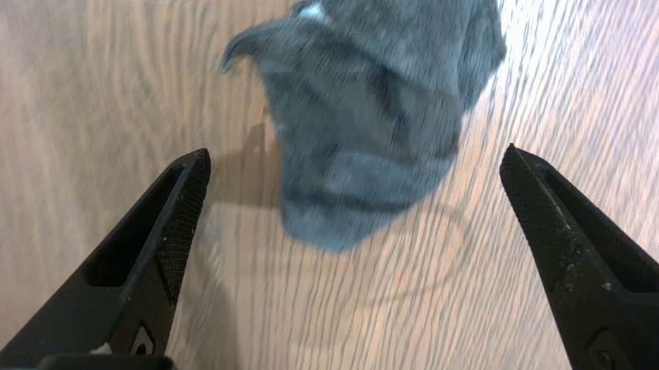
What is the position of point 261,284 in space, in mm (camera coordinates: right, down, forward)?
(-53, 76, 315)

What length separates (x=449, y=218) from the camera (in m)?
0.287

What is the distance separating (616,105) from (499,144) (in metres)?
0.073

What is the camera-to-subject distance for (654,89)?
24.7cm

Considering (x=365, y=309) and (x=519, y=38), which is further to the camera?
(x=365, y=309)

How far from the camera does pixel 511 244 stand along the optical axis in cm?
29.4

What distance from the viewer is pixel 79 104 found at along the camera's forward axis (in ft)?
0.842

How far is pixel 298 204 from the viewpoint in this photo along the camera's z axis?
0.896 feet

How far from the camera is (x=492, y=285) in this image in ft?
1.010

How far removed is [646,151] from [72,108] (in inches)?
14.68

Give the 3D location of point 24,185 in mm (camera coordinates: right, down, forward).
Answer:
(-215, 1, 282)

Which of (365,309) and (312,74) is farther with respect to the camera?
(365,309)

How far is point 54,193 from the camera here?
0.933 ft

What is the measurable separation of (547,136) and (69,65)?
0.994ft

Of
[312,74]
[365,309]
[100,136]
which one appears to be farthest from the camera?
[365,309]

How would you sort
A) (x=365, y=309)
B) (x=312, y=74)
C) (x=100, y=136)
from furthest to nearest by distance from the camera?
(x=365, y=309)
(x=100, y=136)
(x=312, y=74)

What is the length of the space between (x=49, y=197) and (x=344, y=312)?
9.20 inches

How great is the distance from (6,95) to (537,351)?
428 mm

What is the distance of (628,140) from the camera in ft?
0.857

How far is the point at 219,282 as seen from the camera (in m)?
0.315

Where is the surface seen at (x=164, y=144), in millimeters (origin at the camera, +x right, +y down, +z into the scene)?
(-110, -27, 267)

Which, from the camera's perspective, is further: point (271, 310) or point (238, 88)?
point (271, 310)

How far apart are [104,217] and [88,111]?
0.079 metres
